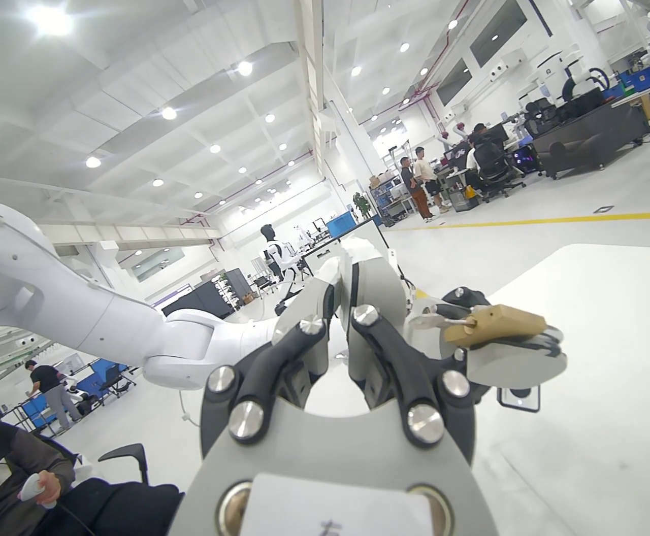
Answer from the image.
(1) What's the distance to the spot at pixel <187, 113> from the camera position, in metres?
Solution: about 3.487 metres
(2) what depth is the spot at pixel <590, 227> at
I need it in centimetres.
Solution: about 183.6 centimetres
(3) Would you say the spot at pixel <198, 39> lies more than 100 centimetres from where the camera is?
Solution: yes
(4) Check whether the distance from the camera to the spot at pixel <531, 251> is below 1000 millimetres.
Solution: no
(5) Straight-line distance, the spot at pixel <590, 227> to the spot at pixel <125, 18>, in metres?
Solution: about 4.564 metres
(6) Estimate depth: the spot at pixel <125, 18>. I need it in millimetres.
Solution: about 1984 millimetres
